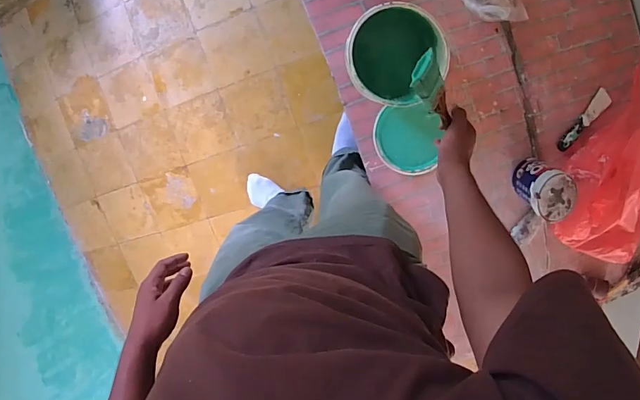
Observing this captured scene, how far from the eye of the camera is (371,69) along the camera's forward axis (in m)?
0.931

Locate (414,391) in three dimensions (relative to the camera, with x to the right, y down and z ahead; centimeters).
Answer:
(6.0, 11.6, 24.1)

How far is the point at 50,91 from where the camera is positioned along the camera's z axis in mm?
1350

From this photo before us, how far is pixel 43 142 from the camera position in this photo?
4.654 ft

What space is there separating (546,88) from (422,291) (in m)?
0.670

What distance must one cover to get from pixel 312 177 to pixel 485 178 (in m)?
0.612

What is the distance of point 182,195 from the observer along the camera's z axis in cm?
145.6

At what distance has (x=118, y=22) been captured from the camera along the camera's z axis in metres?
1.279

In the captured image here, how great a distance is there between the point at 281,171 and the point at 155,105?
483 millimetres

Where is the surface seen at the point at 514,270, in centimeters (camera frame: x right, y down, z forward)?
(21.5, 7.9, 43.8)

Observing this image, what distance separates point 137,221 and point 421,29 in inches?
46.43

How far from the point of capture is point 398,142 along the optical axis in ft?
3.126

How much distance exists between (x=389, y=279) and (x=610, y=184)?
0.734 m

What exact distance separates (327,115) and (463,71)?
1.789 ft

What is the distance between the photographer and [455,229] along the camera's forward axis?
0.538 metres

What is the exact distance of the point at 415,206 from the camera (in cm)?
103.5

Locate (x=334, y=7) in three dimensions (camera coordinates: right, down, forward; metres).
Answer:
(0.042, -0.413, 0.873)

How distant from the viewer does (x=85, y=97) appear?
1.369 m
